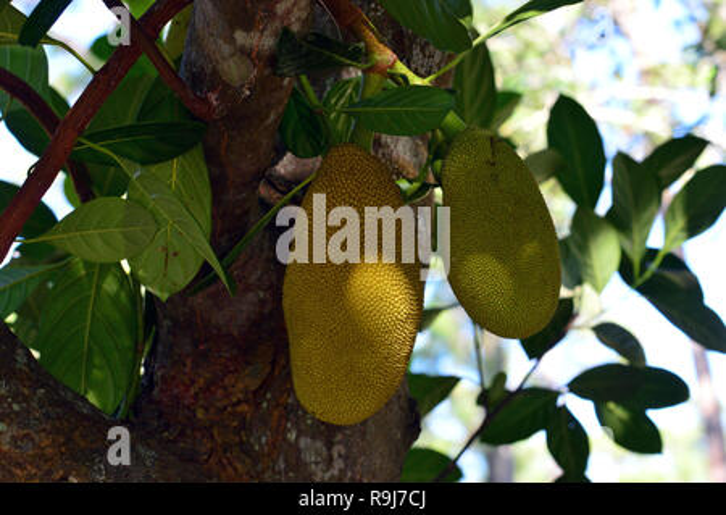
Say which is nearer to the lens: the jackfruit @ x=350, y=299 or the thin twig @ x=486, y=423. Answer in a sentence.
Between the thin twig @ x=486, y=423 and the jackfruit @ x=350, y=299, the nearer to the camera turns out to be the jackfruit.
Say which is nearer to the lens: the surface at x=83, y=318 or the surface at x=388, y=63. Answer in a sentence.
Between the surface at x=388, y=63 and the surface at x=83, y=318, the nearer to the camera turns out to be the surface at x=388, y=63.
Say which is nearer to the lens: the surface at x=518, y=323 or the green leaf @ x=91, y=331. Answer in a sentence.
Between the green leaf @ x=91, y=331 and the surface at x=518, y=323, the nearer to the camera turns out to be the surface at x=518, y=323.
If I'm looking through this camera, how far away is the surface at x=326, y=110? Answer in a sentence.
The estimated depth of the surface at x=326, y=110 from the camera is 1.46 m.
